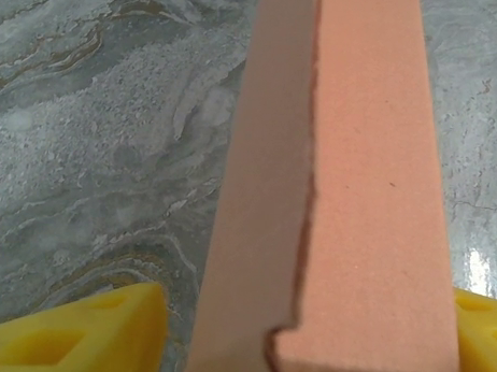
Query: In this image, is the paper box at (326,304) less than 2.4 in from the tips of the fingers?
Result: yes
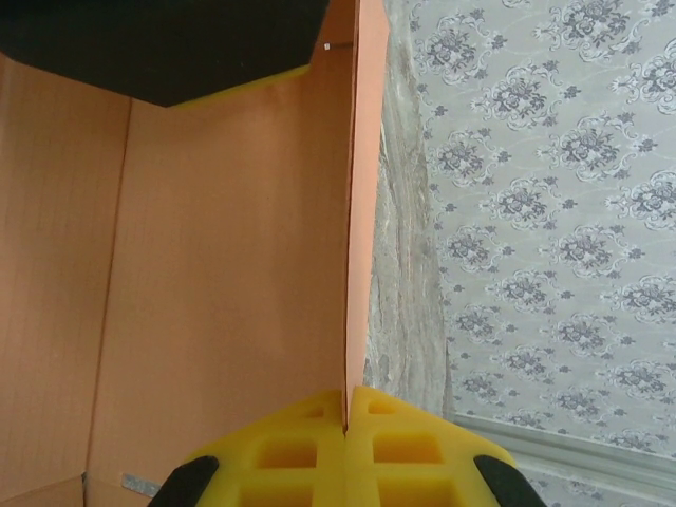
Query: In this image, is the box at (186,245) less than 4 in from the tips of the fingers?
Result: yes
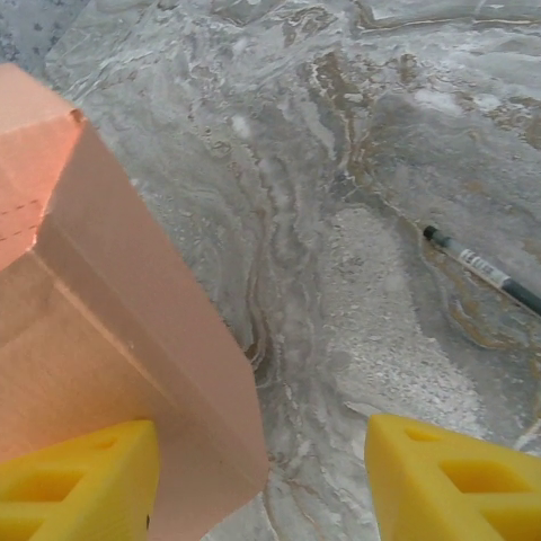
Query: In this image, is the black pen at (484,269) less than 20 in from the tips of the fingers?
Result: yes
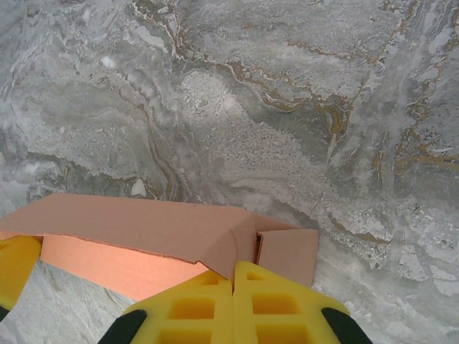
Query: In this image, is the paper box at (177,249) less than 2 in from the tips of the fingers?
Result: yes
